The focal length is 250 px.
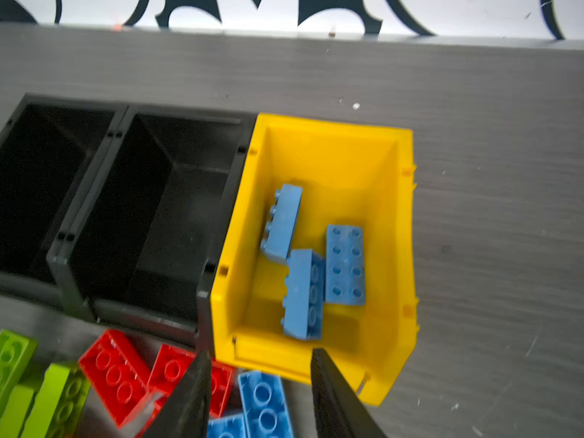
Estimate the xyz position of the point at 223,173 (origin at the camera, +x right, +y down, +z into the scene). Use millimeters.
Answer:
(-79, -48, 270)

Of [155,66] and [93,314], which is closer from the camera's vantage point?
[93,314]

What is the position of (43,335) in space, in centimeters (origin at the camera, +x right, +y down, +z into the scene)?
(-24.3, 10.7, 21.2)

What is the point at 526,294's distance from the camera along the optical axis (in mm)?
233

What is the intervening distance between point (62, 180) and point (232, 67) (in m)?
0.26

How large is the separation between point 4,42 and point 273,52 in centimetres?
49.0

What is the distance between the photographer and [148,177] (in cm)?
23.3

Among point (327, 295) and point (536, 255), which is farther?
point (536, 255)

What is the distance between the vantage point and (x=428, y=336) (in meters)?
0.22

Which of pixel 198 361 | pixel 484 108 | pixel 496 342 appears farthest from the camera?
pixel 484 108

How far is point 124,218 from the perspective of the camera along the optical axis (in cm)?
20.7

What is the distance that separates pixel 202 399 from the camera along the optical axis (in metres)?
0.07

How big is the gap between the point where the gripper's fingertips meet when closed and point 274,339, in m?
0.09

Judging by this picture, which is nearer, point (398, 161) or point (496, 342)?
point (398, 161)

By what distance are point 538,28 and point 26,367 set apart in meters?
0.64

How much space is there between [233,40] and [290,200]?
29.3 cm

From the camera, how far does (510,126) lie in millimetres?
299

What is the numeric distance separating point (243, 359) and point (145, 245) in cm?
15.0

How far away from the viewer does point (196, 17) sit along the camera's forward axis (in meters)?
0.38

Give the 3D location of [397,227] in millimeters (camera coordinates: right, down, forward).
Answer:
(67, 5, 169)

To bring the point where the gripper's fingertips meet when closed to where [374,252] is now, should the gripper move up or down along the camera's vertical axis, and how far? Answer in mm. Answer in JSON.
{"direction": "up", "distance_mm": 26}

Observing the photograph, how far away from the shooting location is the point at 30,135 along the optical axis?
218 mm

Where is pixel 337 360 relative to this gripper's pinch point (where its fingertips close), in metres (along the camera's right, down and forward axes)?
(0.042, 0.038, 0.077)

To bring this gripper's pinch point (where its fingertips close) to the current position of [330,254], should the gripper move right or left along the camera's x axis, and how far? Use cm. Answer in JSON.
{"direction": "right", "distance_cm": 4.4}

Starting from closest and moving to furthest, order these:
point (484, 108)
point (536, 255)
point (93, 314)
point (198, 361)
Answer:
point (198, 361) < point (93, 314) < point (536, 255) < point (484, 108)

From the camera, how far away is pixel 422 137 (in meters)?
0.29

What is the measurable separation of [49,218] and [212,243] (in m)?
0.23
